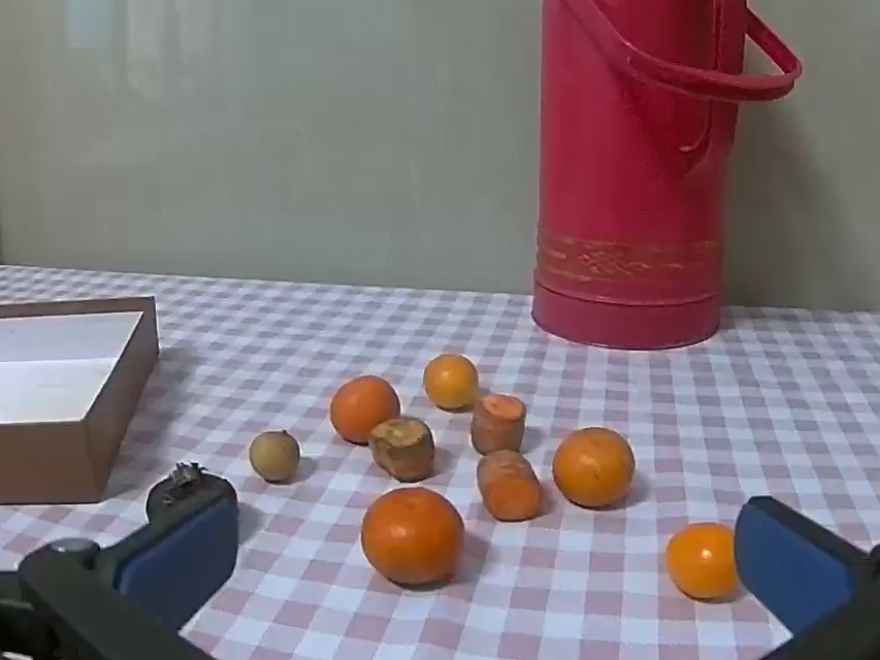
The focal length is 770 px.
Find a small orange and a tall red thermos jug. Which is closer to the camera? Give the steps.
Small orange: pixel (596, 459), depth ~ 35.6 cm
Tall red thermos jug: pixel (648, 17), depth ~ 49.9 cm
Comparison: 35.6 < 49.9
Answer: small orange
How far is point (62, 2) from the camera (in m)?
0.730
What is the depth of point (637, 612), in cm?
28.9
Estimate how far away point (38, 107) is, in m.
0.773
